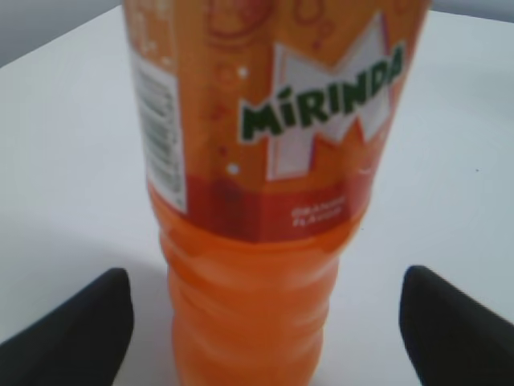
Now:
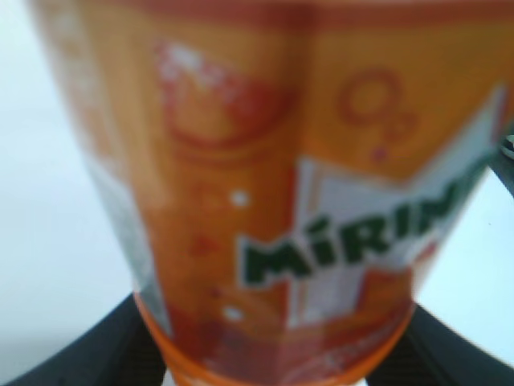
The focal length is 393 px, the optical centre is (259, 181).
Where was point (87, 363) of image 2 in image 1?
on the gripper
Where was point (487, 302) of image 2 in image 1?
out of view
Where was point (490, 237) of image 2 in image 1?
out of view
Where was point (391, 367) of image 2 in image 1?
on the gripper
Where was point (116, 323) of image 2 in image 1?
on the gripper
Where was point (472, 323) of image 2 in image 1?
out of view
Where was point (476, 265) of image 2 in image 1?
out of view
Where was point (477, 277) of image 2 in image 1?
out of view
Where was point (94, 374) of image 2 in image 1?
on the gripper
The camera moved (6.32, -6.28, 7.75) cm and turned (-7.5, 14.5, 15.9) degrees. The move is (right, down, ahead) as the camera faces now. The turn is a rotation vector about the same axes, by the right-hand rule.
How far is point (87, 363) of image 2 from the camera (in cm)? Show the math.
In image 1: it moves with the camera, so can't triangulate
Depth ~ 7.2 cm
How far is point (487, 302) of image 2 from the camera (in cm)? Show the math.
In image 1: out of view, so can't triangulate
Depth ~ 19.0 cm
